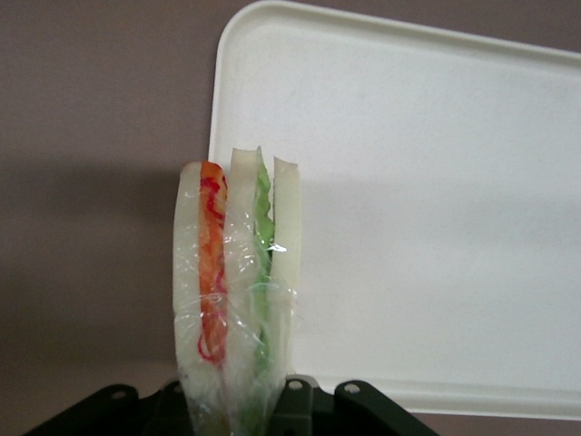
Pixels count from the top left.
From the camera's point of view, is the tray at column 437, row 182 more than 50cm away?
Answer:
nope
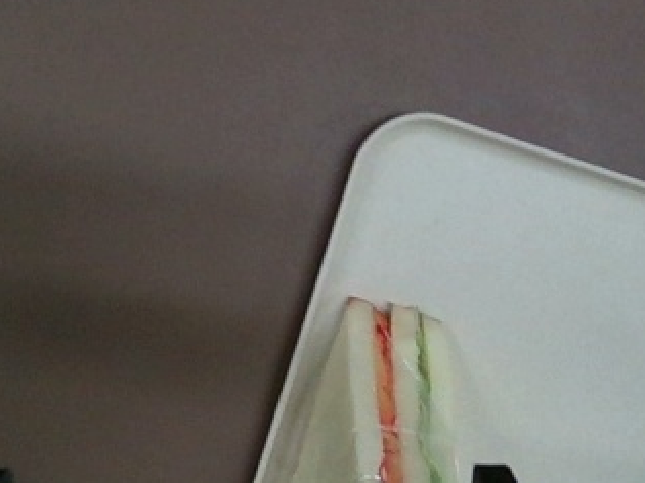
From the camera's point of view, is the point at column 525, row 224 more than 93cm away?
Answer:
nope
